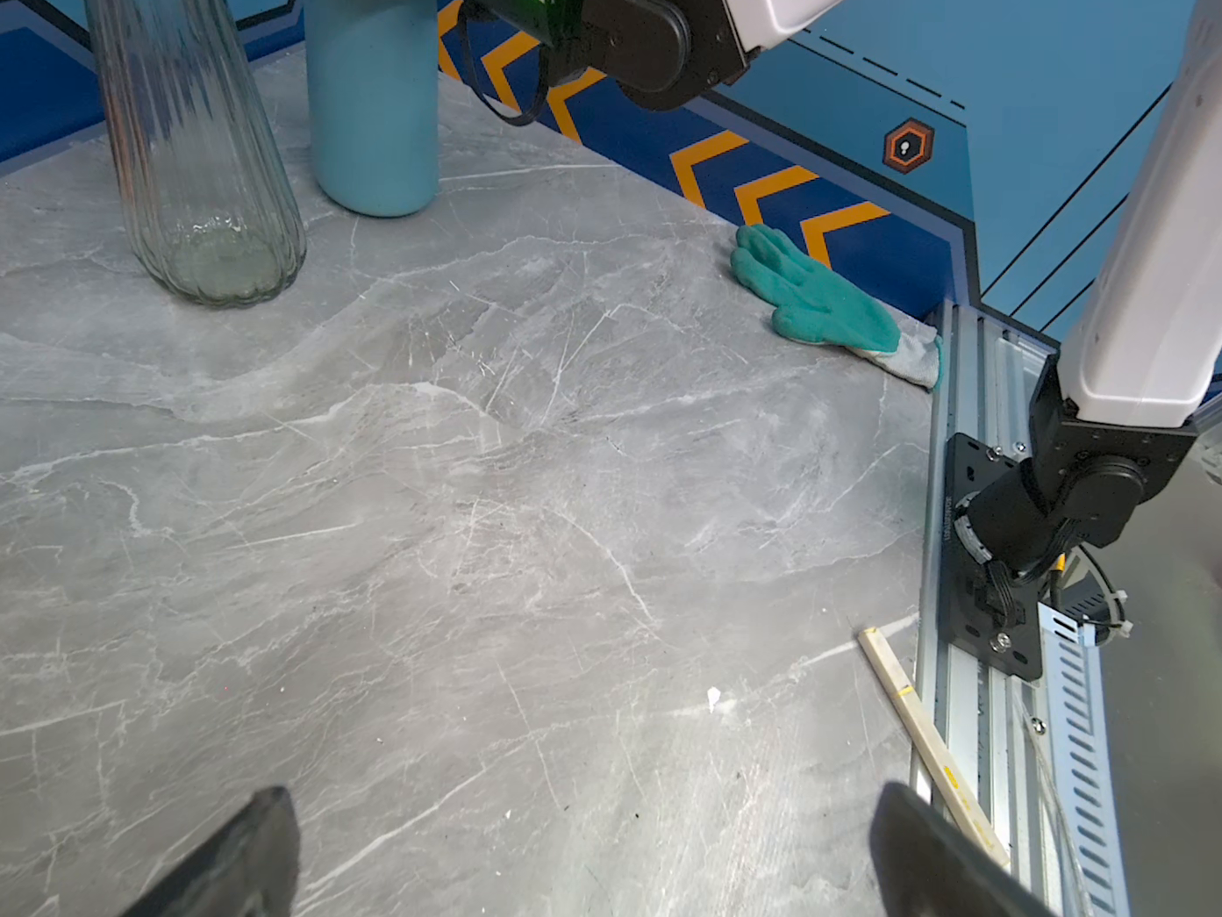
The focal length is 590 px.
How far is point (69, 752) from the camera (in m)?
0.252
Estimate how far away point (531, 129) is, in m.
0.630
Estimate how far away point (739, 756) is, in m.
0.324
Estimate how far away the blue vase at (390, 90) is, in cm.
41.2
